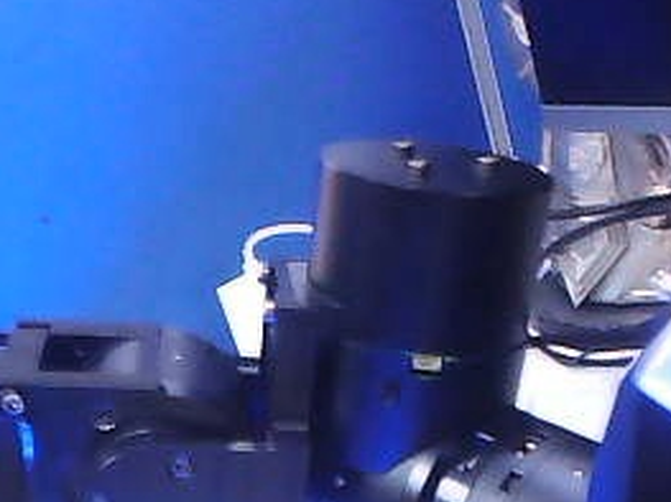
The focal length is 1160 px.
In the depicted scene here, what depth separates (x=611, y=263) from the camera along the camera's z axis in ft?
2.610

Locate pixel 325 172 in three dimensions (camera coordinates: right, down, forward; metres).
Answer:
(-0.003, -0.019, 0.291)

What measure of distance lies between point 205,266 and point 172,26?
0.172 meters

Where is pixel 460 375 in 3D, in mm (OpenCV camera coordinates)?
(31, 31, 289)

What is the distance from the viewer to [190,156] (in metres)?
0.855

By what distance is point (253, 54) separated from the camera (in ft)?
2.884

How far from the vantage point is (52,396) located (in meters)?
0.284

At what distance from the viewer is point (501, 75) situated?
3.281ft

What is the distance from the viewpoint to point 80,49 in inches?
31.38

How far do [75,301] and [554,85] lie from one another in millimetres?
357

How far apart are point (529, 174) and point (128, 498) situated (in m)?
0.130

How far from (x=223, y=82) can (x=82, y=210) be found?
0.143 meters

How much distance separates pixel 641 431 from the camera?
0.756ft

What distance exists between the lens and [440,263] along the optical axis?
279 mm

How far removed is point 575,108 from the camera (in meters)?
0.706

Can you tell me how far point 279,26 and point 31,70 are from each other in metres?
0.197

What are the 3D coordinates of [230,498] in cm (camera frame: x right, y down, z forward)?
(-2.7, 6.3, 29.0)
